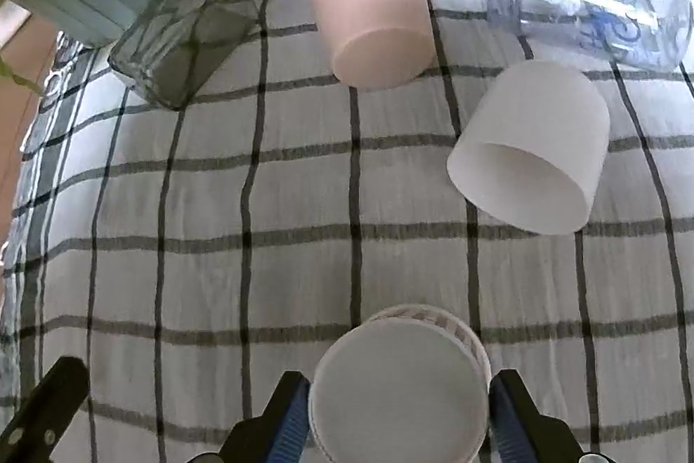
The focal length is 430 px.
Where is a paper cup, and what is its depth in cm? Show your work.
Location: (400, 409)
Edges: (309, 393), (489, 406)
Apparent span = √((489 - 309)² + (406 - 393)²) = 180 px
Real span ≈ 4.9 cm
Depth = focal length × real span / apparent span = 430 × 4.9 / 180 = 11.7 cm
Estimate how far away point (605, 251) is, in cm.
20.7
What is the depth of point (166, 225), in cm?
23.3
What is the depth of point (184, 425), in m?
0.21
